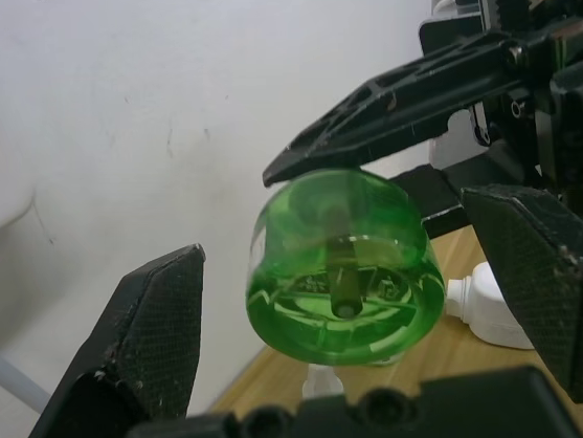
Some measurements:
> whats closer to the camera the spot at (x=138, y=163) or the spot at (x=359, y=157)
The spot at (x=359, y=157)
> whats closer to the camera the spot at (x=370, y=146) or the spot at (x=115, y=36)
The spot at (x=370, y=146)
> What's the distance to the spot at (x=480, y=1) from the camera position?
About 11.1 cm
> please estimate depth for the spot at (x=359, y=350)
About 11.2 cm
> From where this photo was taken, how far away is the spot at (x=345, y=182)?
About 11.0 cm
